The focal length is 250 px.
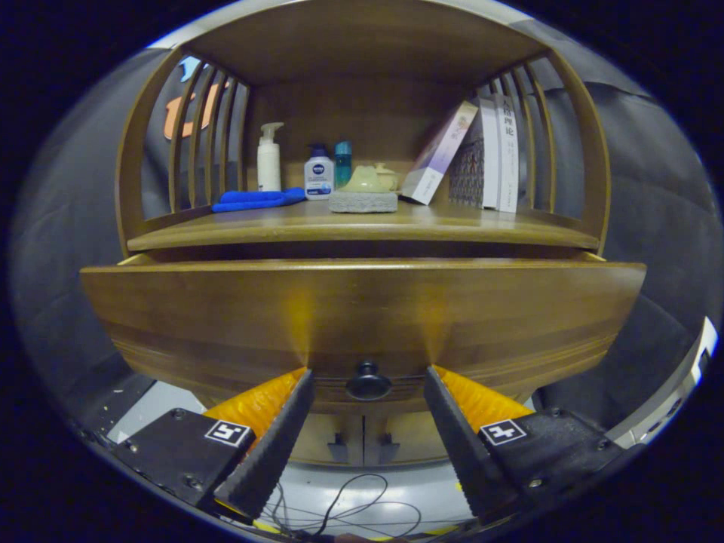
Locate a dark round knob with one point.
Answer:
(368, 381)

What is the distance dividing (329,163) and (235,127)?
0.25m

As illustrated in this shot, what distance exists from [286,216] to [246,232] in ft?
0.23

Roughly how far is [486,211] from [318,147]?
354 mm

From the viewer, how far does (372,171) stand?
0.26 metres

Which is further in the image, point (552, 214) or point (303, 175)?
point (303, 175)

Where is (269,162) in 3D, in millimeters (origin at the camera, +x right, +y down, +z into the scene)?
(-178, -240, 407)

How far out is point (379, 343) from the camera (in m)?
0.13

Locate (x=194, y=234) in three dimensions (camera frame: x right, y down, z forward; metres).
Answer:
(-0.155, -0.040, 0.187)

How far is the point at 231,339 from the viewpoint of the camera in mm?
134

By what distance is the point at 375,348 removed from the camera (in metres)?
0.14

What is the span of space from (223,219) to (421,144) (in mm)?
437

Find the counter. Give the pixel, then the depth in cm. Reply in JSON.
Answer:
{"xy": [364, 230], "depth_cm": 18.6}

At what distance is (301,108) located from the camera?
0.42m

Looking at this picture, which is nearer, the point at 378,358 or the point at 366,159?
the point at 378,358

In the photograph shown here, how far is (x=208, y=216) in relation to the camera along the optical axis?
314 millimetres

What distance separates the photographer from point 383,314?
12.6 centimetres

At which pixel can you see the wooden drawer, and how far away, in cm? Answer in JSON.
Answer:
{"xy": [364, 317], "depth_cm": 12.6}

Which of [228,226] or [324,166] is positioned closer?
[228,226]

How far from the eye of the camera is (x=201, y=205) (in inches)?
13.46
